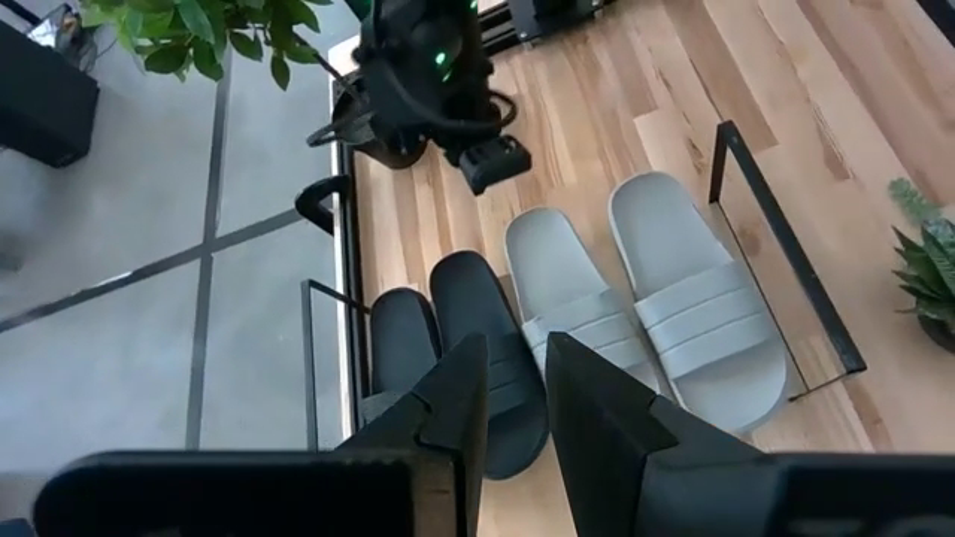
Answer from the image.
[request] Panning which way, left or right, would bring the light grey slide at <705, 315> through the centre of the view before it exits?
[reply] Right.
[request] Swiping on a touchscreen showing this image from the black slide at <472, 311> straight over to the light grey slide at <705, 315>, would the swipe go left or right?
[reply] Right.
